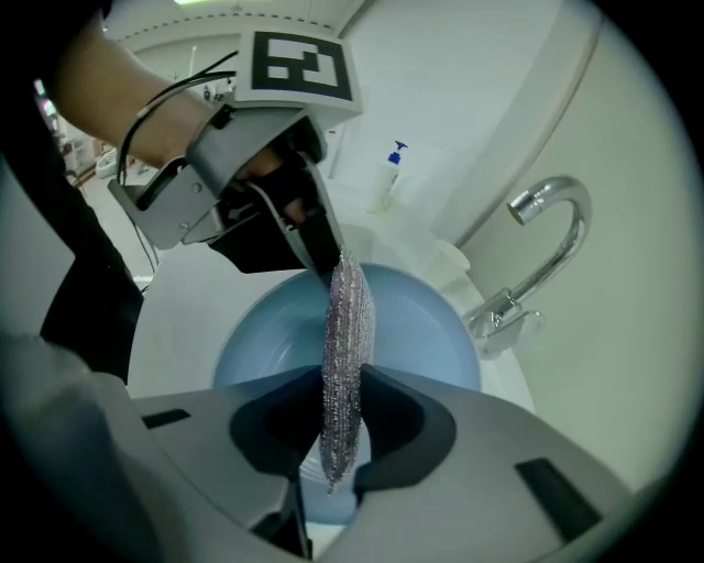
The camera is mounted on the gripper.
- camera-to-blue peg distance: not in frame
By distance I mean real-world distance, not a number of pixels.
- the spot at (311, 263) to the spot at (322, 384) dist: 7.4 cm
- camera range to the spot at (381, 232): 39.3 cm
